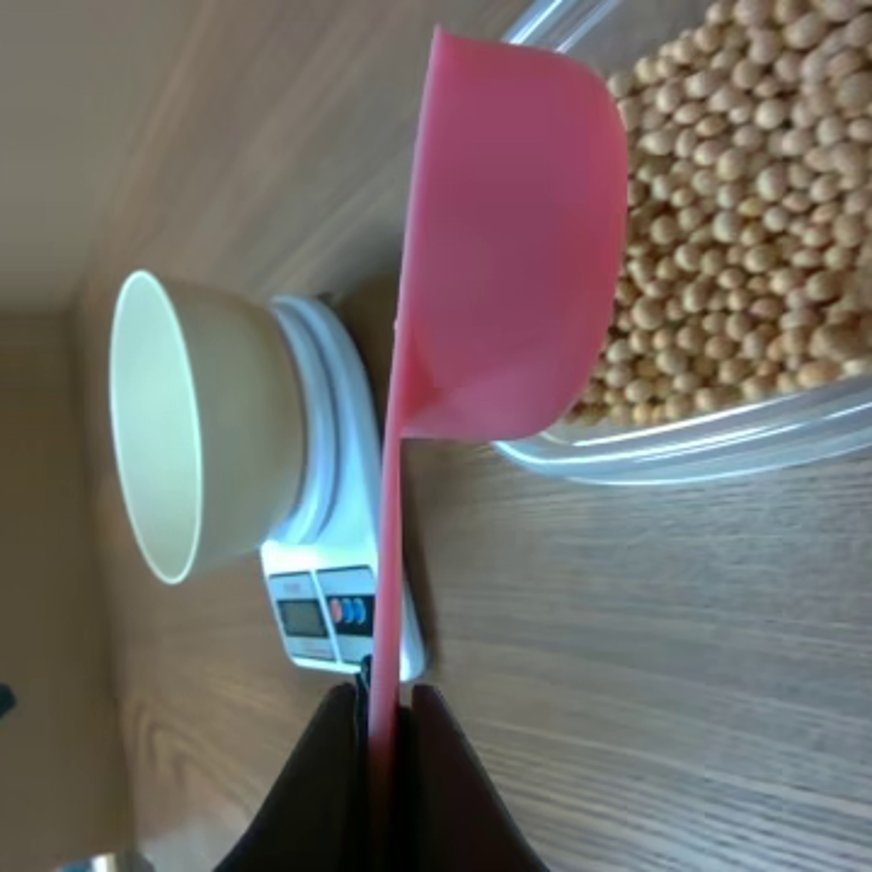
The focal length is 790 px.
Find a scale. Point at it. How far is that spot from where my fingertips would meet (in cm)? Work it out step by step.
Where the fingertips would meet: at (385, 723), depth ≈ 9.5 cm
Scale: at (323, 546), depth ≈ 43.7 cm
Forward = object depth − fingertip depth = 43.7 − 9.5 = 34.2 cm
Right of the fingertips ≈ -3.5 cm
Down from the fingertips ≈ 2.7 cm
Distance = √(forward² + right² + down²) = √(34.2² + (-3.5)² + 2.7²) = 34.5 cm
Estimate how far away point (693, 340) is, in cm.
19.2
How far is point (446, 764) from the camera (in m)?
0.07
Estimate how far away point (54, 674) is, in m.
1.10
